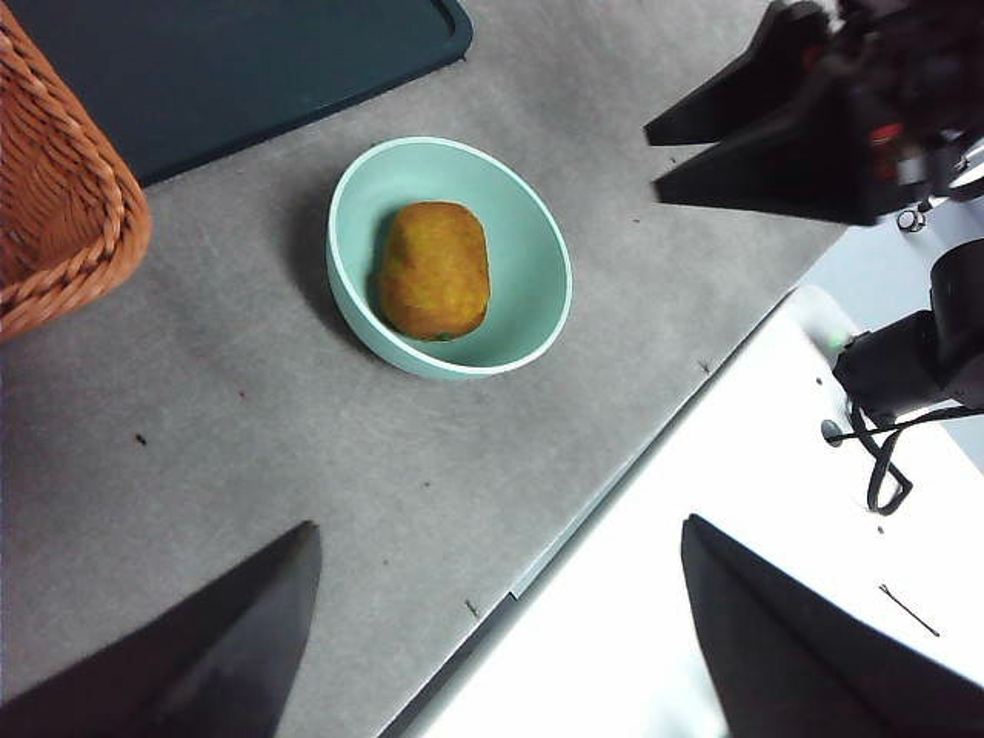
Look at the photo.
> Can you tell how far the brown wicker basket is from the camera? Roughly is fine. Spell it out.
twenty-five centimetres
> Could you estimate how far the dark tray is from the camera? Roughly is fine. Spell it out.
thirty-four centimetres
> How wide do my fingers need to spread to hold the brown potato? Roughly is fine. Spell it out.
five centimetres
